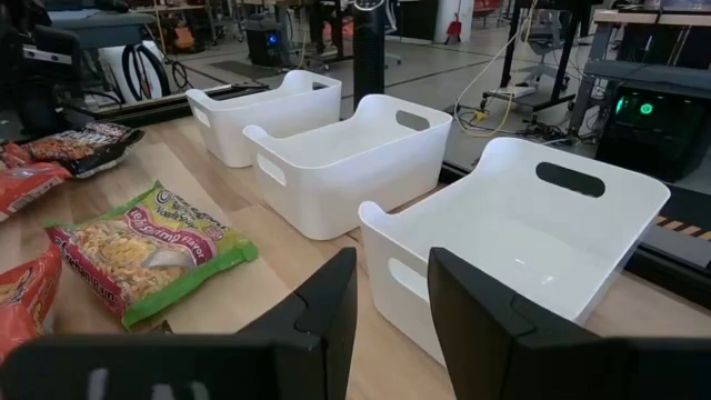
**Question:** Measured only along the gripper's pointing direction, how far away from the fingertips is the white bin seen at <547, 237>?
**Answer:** 0.208 meters

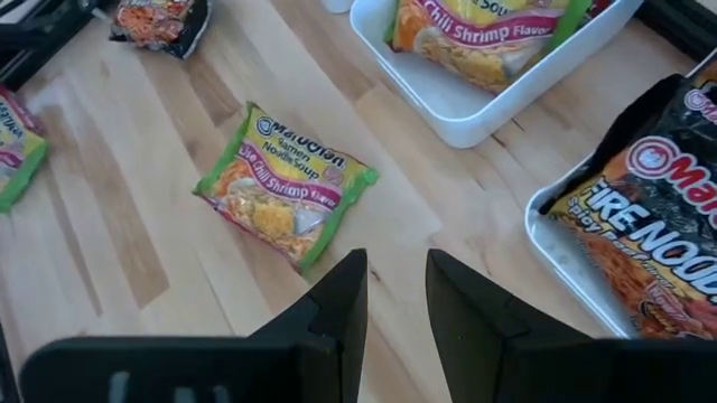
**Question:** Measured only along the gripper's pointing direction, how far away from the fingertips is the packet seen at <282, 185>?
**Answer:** 0.206 meters

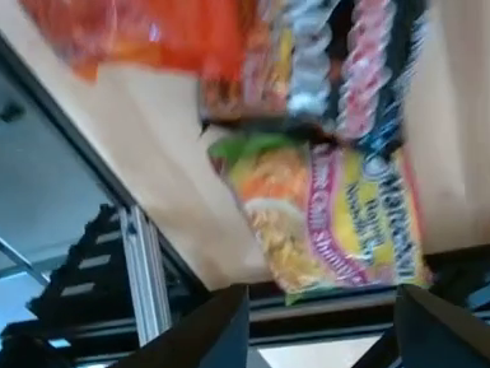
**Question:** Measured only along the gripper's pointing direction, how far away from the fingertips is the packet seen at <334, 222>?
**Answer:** 0.134 meters

